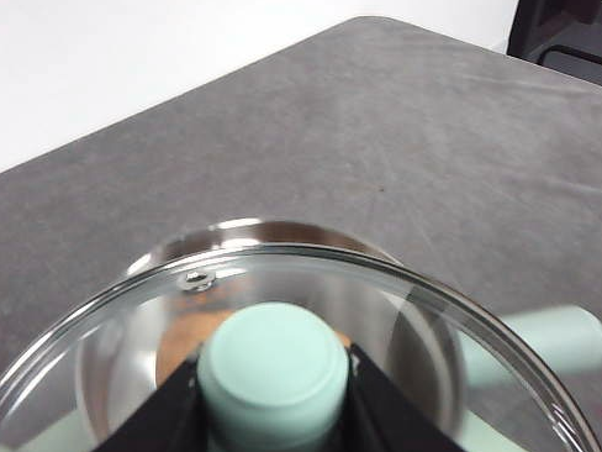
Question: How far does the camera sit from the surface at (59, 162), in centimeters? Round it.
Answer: 56

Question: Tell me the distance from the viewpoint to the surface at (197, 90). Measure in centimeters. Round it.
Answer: 69

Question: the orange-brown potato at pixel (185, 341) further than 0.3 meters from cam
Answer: no

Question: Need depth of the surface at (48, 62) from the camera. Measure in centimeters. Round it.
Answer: 54

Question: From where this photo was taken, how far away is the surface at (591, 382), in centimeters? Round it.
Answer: 40

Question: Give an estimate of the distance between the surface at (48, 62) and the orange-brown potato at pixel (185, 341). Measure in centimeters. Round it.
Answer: 46

